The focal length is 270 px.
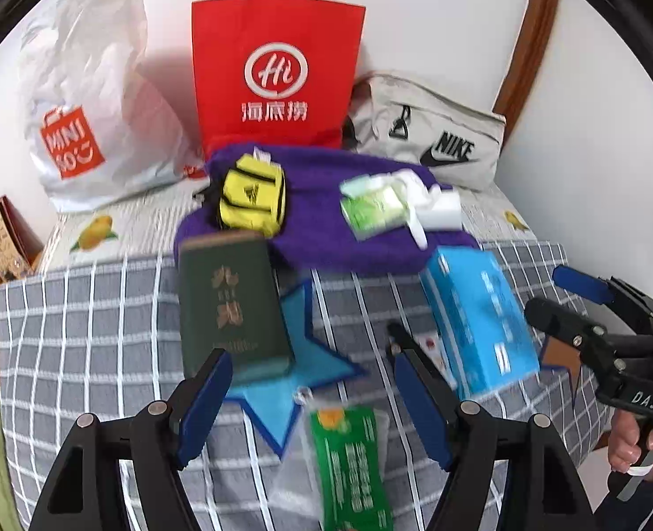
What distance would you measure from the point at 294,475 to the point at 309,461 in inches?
0.66

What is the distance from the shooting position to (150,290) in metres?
0.231

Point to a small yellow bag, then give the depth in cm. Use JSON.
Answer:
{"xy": [252, 196], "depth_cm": 30.8}

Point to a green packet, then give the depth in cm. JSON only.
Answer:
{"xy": [354, 471], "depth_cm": 17.0}

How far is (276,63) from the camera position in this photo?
0.947ft

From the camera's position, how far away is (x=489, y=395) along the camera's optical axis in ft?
0.762

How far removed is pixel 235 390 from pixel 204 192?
218 mm

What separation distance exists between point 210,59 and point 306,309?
1.136 ft

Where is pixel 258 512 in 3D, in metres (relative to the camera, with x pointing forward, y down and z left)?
(0.141, 0.192, 0.051)

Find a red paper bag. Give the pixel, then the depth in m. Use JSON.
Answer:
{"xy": [274, 72], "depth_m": 0.300}

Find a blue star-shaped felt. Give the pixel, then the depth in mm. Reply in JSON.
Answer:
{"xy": [283, 395], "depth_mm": 211}

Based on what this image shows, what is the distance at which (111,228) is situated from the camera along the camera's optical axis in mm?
284

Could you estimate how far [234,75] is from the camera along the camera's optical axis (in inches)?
11.36

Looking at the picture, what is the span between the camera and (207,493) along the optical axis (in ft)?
0.446

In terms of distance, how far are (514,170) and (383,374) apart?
2.312 ft

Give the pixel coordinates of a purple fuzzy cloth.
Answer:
(318, 236)

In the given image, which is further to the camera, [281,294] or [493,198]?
[493,198]

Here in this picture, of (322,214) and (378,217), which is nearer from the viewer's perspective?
(378,217)

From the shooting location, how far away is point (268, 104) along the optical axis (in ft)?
1.111

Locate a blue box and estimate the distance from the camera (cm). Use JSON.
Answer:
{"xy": [482, 320], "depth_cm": 22.5}

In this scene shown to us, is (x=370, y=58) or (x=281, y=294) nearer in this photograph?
(x=281, y=294)

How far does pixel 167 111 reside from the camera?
0.290 metres

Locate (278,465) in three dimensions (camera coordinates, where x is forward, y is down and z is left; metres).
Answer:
(0.170, 0.158, 0.037)
